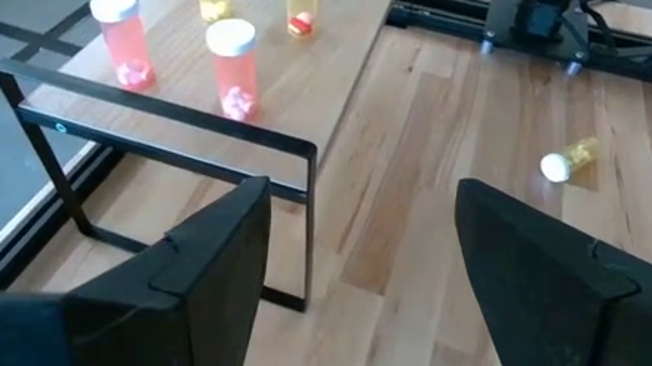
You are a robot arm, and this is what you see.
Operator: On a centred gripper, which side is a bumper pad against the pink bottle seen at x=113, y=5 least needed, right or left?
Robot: right
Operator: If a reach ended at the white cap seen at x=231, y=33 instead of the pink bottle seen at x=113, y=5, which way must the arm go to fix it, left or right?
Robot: left
